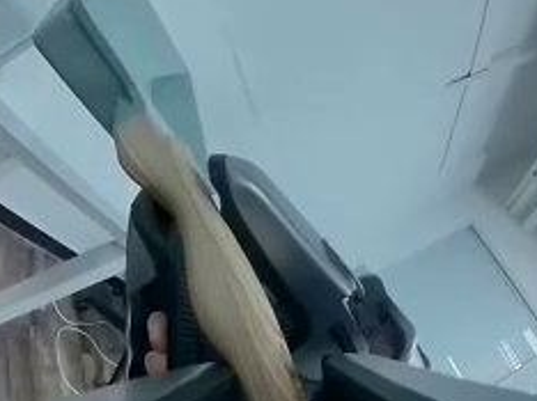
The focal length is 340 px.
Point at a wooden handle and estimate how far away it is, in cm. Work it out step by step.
Pixel: (228, 299)
Edge pixels: (199, 317), (262, 290)
Apparent size = sqrt((262 - 199)^2 + (317 - 290)^2) = 69 px
True size: about 2.2 cm
Depth = focal length * true size / apparent size = 340 * 2.2 / 69 = 10.8 cm
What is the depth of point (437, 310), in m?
2.337
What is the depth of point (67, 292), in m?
0.682
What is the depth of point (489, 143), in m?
2.245
